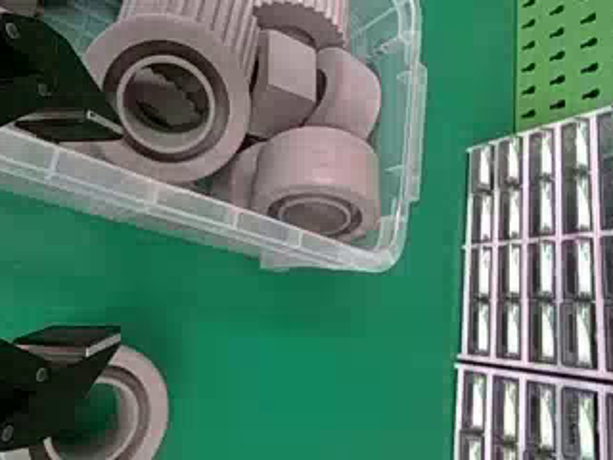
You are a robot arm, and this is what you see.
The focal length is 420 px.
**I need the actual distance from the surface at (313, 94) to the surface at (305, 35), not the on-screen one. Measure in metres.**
0.067

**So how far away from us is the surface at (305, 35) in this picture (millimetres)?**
379

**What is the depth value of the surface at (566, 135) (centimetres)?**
55.4

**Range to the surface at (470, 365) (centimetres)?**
57.2

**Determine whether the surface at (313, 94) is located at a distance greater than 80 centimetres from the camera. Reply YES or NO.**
NO.

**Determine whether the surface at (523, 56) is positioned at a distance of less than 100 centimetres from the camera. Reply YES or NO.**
YES.

